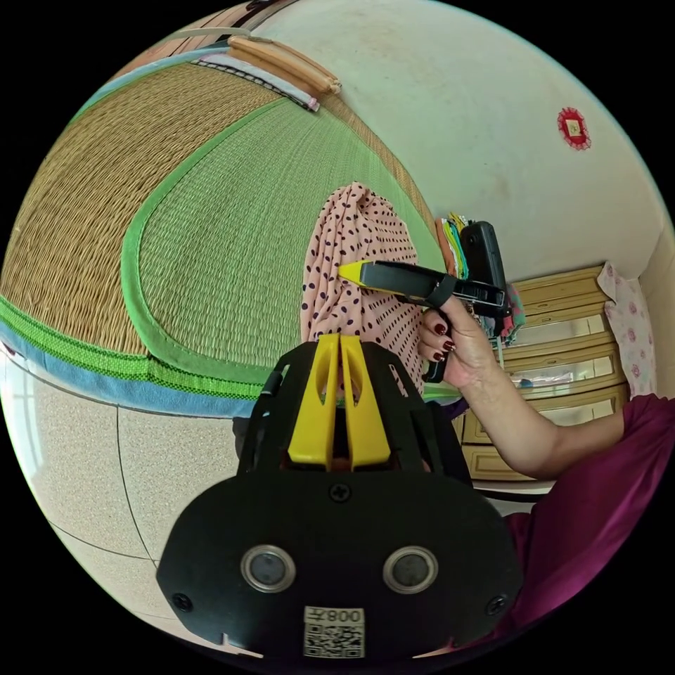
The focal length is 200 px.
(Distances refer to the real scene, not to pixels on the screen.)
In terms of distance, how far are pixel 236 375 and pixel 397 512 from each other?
19.6cm

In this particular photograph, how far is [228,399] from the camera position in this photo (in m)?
0.20

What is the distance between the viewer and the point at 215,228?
0.18 meters

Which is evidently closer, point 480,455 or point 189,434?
point 189,434

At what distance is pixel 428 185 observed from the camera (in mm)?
1041

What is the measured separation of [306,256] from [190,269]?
174 mm

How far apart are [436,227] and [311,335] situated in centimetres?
154.2

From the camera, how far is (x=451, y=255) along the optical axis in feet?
3.81

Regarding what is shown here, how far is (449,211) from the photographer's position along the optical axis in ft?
4.00

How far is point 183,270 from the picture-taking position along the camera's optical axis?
155 mm

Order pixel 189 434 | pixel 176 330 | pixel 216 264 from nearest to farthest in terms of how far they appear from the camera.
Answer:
1. pixel 176 330
2. pixel 216 264
3. pixel 189 434

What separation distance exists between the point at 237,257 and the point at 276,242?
71 millimetres

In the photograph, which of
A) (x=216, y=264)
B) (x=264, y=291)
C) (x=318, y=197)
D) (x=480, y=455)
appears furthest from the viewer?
(x=480, y=455)

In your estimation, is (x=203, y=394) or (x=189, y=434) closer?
(x=203, y=394)

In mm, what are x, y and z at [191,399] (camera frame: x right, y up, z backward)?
(-164, -61, -174)

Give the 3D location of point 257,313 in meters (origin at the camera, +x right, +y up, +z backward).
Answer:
(-0.099, 0.036, -0.219)

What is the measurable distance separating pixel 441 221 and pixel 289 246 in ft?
4.94

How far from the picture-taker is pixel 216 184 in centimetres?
18.2

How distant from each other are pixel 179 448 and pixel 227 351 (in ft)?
2.86

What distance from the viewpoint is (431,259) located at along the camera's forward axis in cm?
91.7

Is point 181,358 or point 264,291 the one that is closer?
point 181,358

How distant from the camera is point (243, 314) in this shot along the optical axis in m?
0.21

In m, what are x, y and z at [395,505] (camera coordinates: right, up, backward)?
(0.015, -0.046, -0.044)
